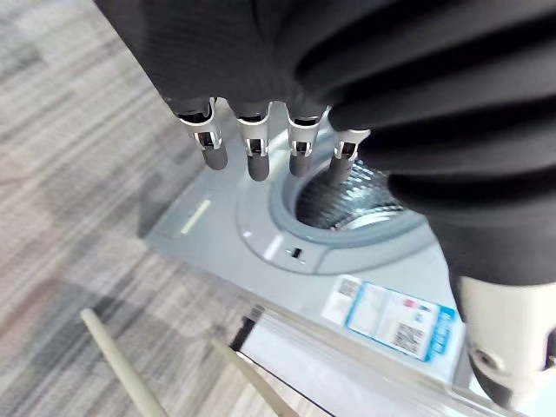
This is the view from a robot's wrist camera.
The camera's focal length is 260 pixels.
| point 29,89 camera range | 468 millimetres |
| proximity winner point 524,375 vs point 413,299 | point 524,375 |
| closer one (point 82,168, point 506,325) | point 506,325 |
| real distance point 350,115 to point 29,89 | 659 millimetres |
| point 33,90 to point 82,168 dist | 155 millimetres |
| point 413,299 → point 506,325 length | 211 millimetres |
